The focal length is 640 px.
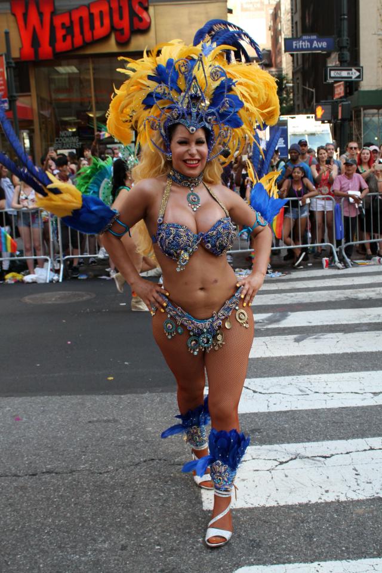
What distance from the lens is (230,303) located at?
125 inches

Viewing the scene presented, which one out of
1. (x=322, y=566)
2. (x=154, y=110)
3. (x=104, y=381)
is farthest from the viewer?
(x=104, y=381)

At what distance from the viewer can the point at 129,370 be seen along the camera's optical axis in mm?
5676

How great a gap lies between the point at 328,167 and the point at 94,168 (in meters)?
5.26

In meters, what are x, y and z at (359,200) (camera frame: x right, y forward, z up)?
(2.90, 10.93, 1.48)

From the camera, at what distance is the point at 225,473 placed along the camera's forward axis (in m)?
3.12

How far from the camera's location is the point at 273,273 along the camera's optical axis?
10.5 meters

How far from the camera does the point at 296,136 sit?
75.4 feet

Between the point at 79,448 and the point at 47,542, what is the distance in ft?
3.43

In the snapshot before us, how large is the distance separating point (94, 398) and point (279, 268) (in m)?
6.48

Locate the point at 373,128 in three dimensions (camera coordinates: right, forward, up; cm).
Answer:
(988, 3444, 854)

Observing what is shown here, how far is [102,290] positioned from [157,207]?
6.47 metres

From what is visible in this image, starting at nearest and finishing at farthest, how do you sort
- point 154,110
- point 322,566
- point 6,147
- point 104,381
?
point 322,566 → point 154,110 → point 104,381 → point 6,147

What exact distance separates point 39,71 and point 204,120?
18.4 meters

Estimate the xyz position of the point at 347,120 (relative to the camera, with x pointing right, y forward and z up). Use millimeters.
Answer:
(3879, 15742, 4109)

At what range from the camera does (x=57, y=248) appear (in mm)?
11320

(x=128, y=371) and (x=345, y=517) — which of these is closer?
(x=345, y=517)

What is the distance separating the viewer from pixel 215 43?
3576 millimetres

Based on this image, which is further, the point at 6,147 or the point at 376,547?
the point at 6,147

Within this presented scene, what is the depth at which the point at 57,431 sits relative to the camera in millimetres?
4398

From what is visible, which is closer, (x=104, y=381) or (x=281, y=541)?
(x=281, y=541)

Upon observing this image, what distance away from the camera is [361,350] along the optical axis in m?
5.94

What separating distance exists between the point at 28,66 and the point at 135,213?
18.2 m
